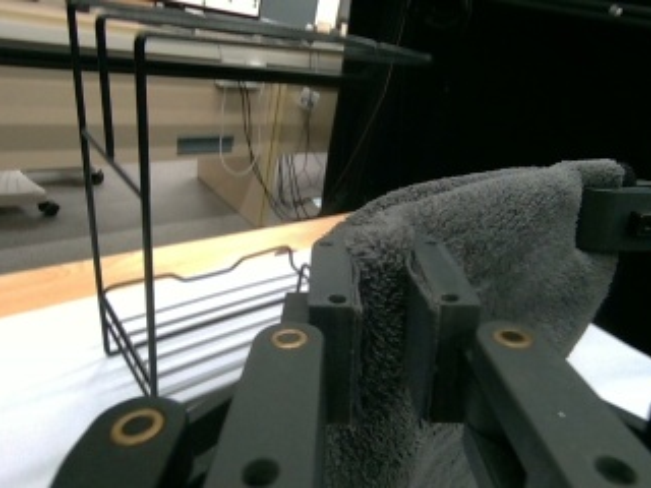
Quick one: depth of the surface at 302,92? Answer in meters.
1.749 m
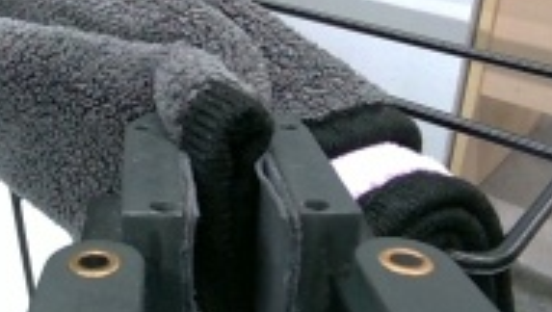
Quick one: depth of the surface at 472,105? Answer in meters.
1.498 m
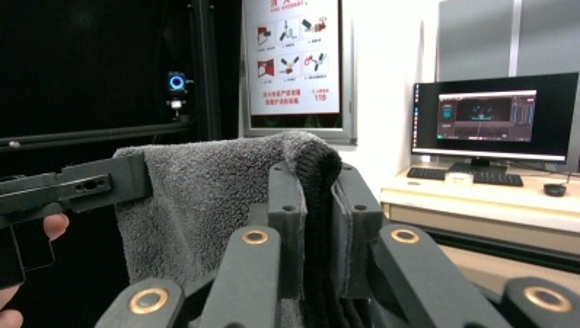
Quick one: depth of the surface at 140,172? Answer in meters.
0.178 m
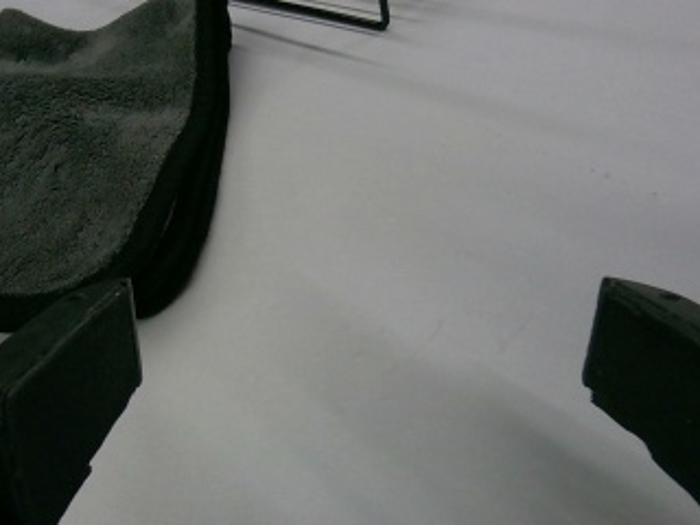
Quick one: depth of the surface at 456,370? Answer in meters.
0.137 m
